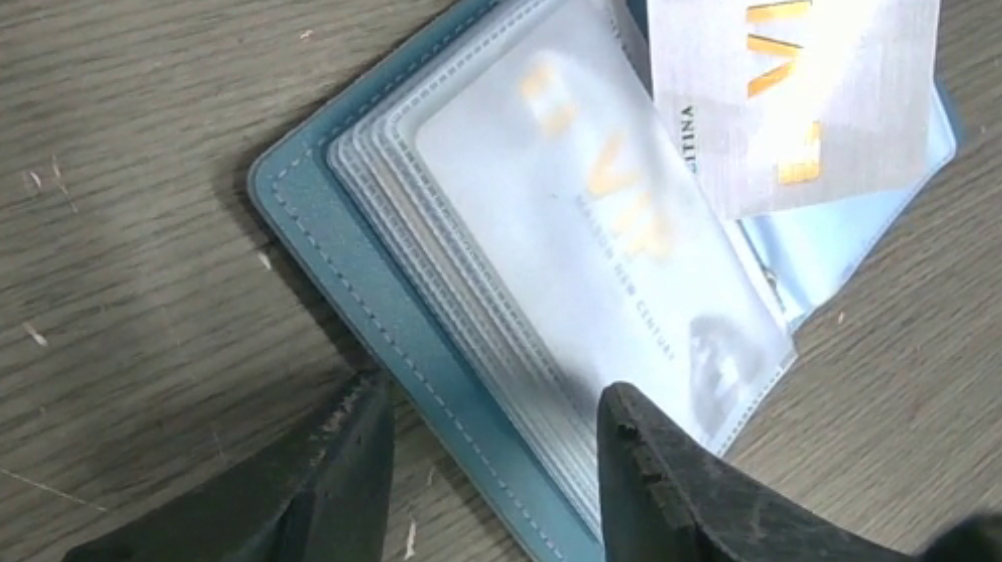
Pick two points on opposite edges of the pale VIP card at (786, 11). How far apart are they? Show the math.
Real size ≈ 5.2 cm
Edge pixels: (650, 11), (936, 11)
Size in pixels = 936 − 650 = 286 px
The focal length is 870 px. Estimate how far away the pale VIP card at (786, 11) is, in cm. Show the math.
Distance = focal length × real size / size in pixels = 870 × 5.2 / 286 = 15.8 cm
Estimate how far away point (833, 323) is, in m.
0.216
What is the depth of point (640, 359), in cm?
16.0
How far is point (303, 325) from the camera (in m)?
0.144
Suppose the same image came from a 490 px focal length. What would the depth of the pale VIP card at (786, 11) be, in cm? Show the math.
Distance = focal length × real size / size in pixels = 490 × 5.2 / 286 = 8.9 cm
